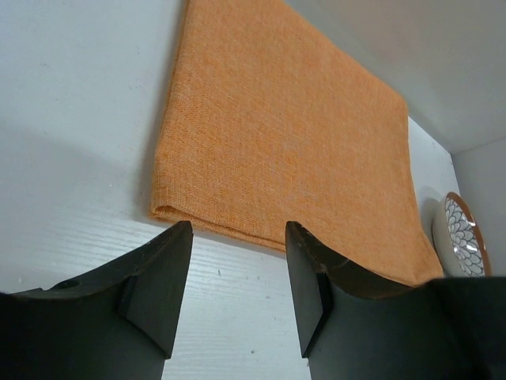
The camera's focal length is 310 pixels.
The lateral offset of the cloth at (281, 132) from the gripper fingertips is 38 mm to the right.
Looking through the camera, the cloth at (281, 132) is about 362 mm away.
